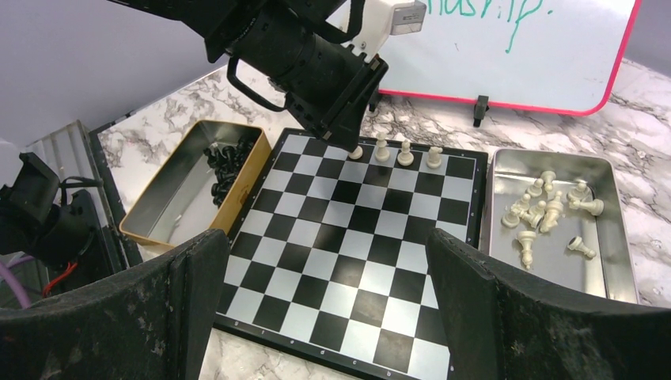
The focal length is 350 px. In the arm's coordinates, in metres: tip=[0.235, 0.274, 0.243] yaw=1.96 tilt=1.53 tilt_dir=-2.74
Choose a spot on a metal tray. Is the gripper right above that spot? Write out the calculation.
Metal tray: pixel (600, 276)
Spot straight below the gripper: (364, 352)
Error right in the picture ~ 0.233 m
Error up in the picture ~ 0.063 m
Picture right, in the arm's axes = (cos(yaw), sin(yaw)) = (cos(1.96), sin(1.96)) = (-0.379, 0.925)
Picture up, in the arm's axes = (-sin(yaw), cos(yaw)) = (-0.925, -0.379)
Move = error right * picture right + error up * picture up = 0.233 * (-0.379, 0.925) + 0.063 * (-0.925, -0.379) = (-0.147, 0.192) m
New position = tip + move = (0.235, 0.274) + (-0.147, 0.192) = (0.088, 0.466) m
Length of the move = sqrt((-0.147)**2 + 0.192**2) = 0.242 m
Lined up (within 0.02 m)? 0.242 >= 0.02, so no
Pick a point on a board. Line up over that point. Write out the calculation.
Board: pixel (329, 297)
Spot straight below the gripper: (364, 352)
Error right in the picture ~ -0.033 m
Error up in the picture ~ 0.054 m
Picture right, in the arm's axes = (cos(yaw), sin(yaw)) = (cos(1.96), sin(1.96)) = (-0.379, 0.925)
Picture up, in the arm's axes = (-sin(yaw), cos(yaw)) = (-0.925, -0.379)
Move = error right * picture right + error up * picture up = -0.033 * (-0.379, 0.925) + 0.054 * (-0.925, -0.379) = (-0.037, -0.051) m
New position = tip + move = (0.235, 0.274) + (-0.037, -0.051) = (0.198, 0.223) m
Length of the move = sqrt((-0.037)**2 + (-0.051)**2) = 0.063 m
Lined up already (within 0.02 m)? 0.063 >= 0.02, so no
